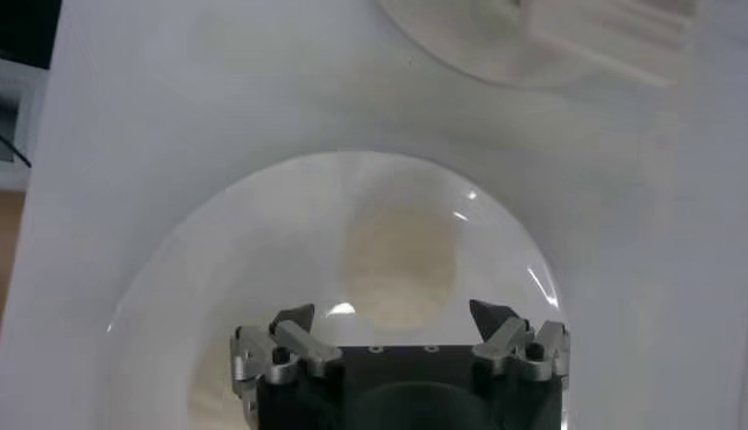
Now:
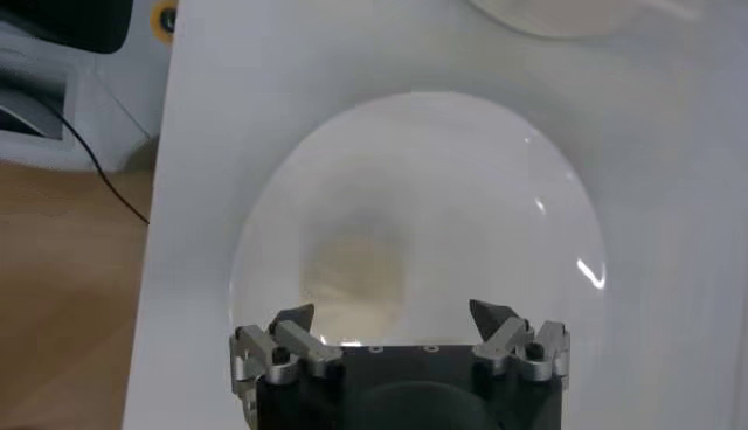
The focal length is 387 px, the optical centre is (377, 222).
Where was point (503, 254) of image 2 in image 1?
[449, 337]
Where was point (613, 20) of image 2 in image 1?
[587, 65]
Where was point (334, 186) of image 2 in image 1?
[240, 260]
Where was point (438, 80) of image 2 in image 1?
[377, 132]
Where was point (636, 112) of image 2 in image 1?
[613, 169]
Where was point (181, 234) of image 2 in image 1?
[47, 317]
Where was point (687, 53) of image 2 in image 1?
[673, 102]
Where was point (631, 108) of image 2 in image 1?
[608, 164]
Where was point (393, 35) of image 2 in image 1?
[322, 80]
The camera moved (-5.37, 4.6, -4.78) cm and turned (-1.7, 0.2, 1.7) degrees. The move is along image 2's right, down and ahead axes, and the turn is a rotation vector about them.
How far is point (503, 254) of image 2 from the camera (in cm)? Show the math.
Same point in image 1: (449, 337)
Lens distortion: small
With the camera's turn undone = (449, 337) rotated by (1.7, -0.2, -1.7) degrees = (450, 322)
Disparity in y = 322 − 254 = 68 px
Pixels from centre = 322 − 222 = 100 px
Depth = (focal length × move down − pixels from centre × move ahead) ÷ disparity = (387 × 4.6 − 100 × (-4.78)) ÷ 68 = (1780.2 − (-478)) ÷ 68 = 2258.2 ÷ 68 = 33.2 cm
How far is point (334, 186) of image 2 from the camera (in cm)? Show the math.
Same point in image 1: (240, 260)
Lens distortion: small
With the camera's turn undone = (240, 260) rotated by (1.7, -0.2, -1.7) degrees = (240, 253)
Disparity in x = 240 − 334 = -94 px
Pixels from centre = 240 − 377 = -137 px
Depth = (focal length × move right − pixels from centre × move ahead) ÷ disparity = (387 × (-5.37) − (-137) × (-4.78)) ÷ (-94) = (-2078.19 − 654.86) ÷ (-94) = -2733.05 ÷ (-94) = 29.1 cm
